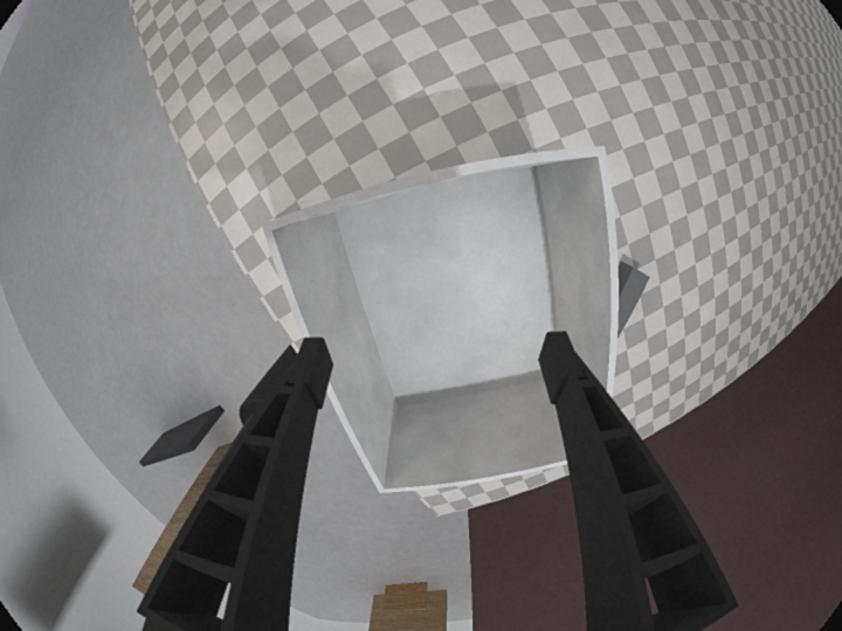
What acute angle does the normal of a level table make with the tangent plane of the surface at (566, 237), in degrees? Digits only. 0
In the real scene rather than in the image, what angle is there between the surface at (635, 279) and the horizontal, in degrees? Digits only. 1
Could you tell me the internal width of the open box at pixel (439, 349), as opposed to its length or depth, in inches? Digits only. 7.3
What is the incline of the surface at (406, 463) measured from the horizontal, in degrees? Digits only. 90
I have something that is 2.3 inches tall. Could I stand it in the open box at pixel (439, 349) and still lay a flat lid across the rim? yes
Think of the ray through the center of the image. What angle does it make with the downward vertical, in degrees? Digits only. 23
